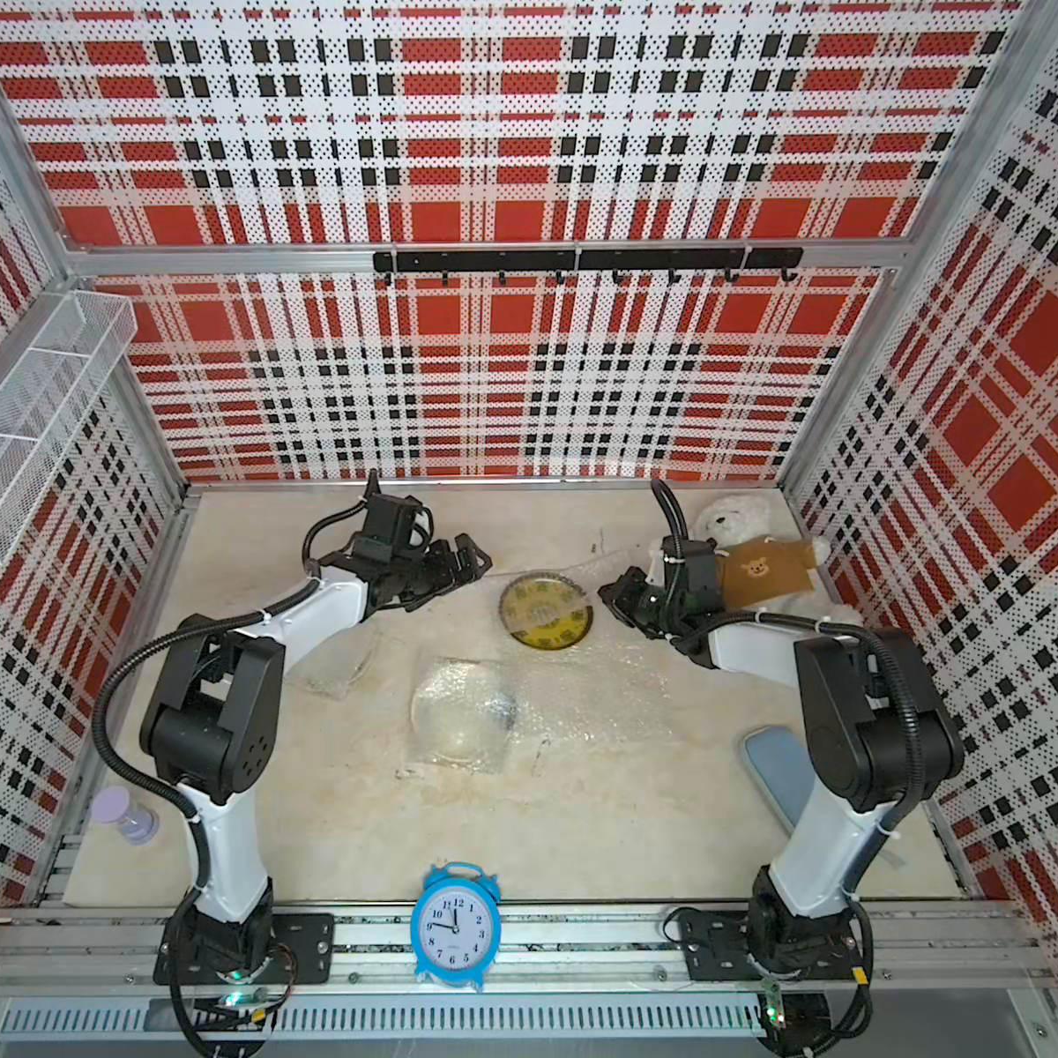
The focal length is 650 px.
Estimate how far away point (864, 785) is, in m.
0.497
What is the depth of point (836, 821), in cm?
55.1
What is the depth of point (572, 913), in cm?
77.9
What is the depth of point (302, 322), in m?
1.015
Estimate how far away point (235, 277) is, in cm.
95.0
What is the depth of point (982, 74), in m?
0.765
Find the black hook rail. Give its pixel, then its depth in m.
(615, 262), 0.904 m
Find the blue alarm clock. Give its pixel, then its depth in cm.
(456, 912), 75.0 cm
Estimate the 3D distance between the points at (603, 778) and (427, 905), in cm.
28.7
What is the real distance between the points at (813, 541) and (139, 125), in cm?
107.9
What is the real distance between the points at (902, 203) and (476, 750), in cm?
94.2
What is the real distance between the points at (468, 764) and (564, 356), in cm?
66.5
